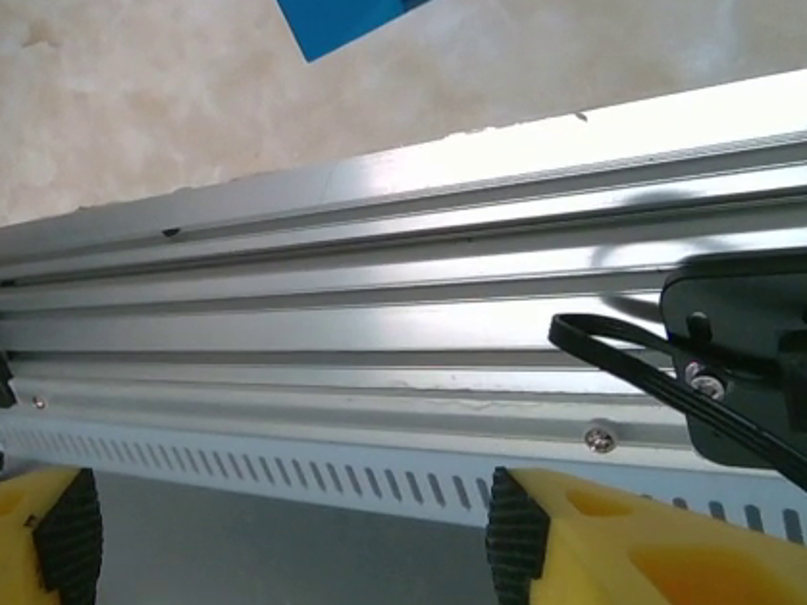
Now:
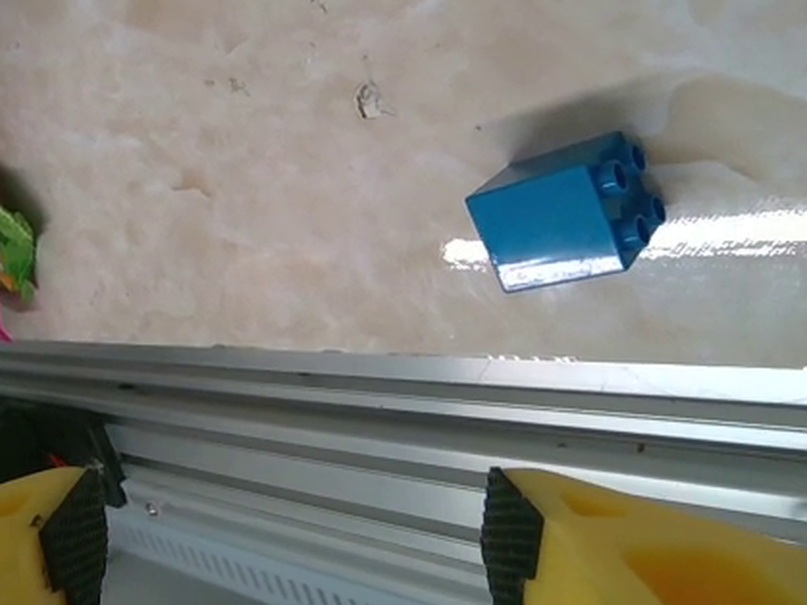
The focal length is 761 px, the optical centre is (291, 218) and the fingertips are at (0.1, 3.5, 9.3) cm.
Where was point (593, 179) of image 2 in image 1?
out of view
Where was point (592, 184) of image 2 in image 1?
out of view
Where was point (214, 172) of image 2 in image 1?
[58, 19]
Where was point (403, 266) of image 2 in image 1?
[234, 82]
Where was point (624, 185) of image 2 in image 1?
out of view
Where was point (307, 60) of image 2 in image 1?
out of view
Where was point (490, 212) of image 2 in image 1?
out of view
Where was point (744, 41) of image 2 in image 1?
out of view
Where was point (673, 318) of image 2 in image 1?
[468, 85]
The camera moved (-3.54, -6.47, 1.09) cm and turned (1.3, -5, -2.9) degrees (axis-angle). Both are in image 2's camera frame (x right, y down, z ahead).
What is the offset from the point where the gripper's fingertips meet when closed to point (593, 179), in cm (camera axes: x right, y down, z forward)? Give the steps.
Same point in image 1: out of view, so can't triangulate
Depth by eye ~ 19.8 cm
Right of the camera = (x - centre x) * depth / focal length = (593 - 291) * 19.8 / 761 = 7.9 cm
Down from the camera = (y - centre y) * depth / focal length = (179 - 218) * 19.8 / 761 = -1.0 cm
Offset = (right, down, depth) - fingertips = (7.9, -1.0, 19.8) - (0.1, 3.5, 9.3) = (7.8, -4.5, 10.5) cm
Between the fingers? no
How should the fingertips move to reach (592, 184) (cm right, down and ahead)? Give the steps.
Same point in image 1: out of view, so can't triangulate
Depth by eye ~ 19.7 cm
Right of the camera = (x - centre x) * depth / focal length = (592 - 291) * 19.7 / 761 = 7.8 cm
Down from the camera = (y - centre y) * depth / focal length = (184 - 218) * 19.7 / 761 = -0.9 cm
Offset = (right, down, depth) - fingertips = (7.8, -0.9, 19.7) - (0.1, 3.5, 9.3) = (7.7, -4.4, 10.4) cm
Between the fingers? no
